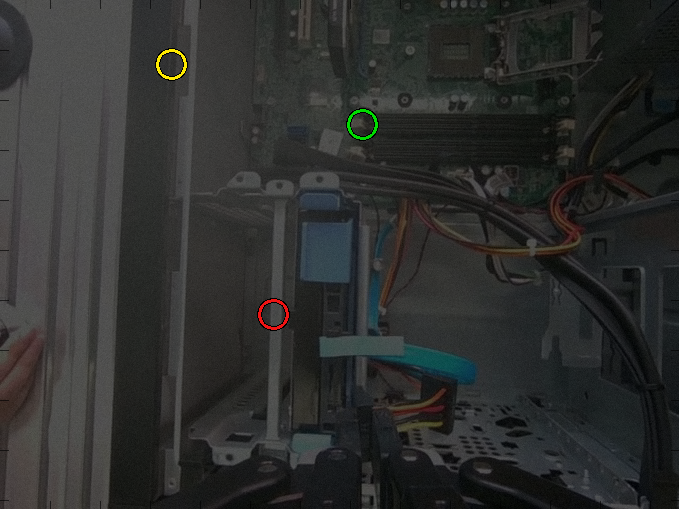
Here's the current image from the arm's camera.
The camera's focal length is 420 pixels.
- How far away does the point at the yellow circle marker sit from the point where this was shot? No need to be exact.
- 178 mm.
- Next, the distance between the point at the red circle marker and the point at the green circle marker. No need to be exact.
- 178 mm.
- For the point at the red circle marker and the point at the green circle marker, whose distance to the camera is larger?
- The point at the green circle marker.
